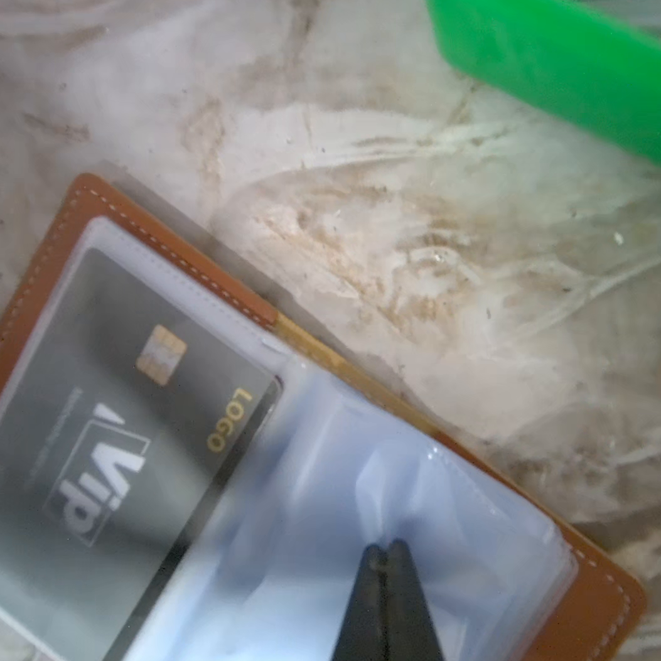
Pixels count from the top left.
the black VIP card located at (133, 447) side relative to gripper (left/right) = left
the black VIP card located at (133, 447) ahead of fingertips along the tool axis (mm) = 12
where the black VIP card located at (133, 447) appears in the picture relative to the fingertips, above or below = above
